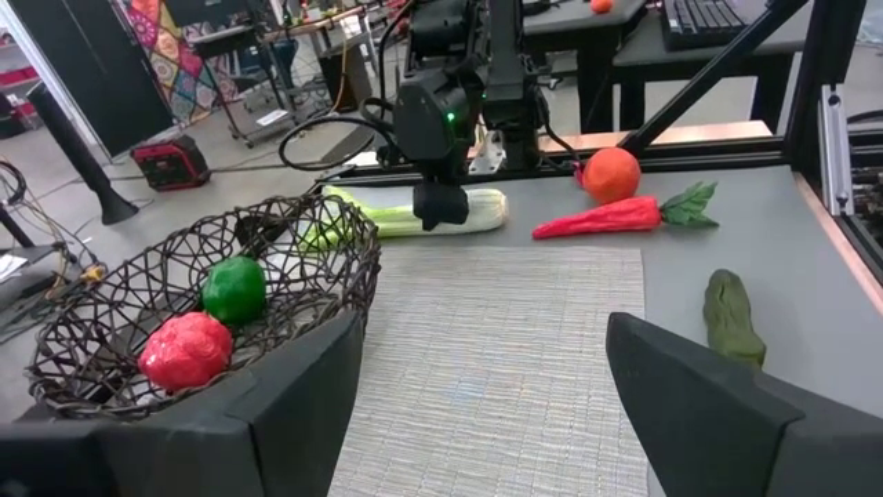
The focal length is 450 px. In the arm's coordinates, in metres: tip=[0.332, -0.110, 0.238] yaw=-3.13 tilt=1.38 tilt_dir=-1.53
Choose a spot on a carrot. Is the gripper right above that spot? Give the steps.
Carrot: at (632, 214)
Where the gripper would land: below the image
Error right in the image ~ 0.178 m
Error up in the image ~ 0.369 m
Image right, in the arm's axes = (cos(yaw), sin(yaw)) = (cos(-3.13), sin(-3.13)) = (-1.000, -0.012)
Image up, in the arm's axes = (-sin(yaw), cos(yaw)) = (0.012, -1.000)
Move = error right * image right + error up * image up = 0.178 * (-1.000, -0.012) + 0.369 * (0.012, -1.000) = (-0.174, -0.371) m
Target = tip + move = (0.332, -0.110) + (-0.174, -0.371) = (0.158, -0.481) m
Distance to move = sqrt((-0.174)**2 + (-0.371)**2) = 0.410 m
Lined up (within 0.02 m)? 0.410 >= 0.02, so no
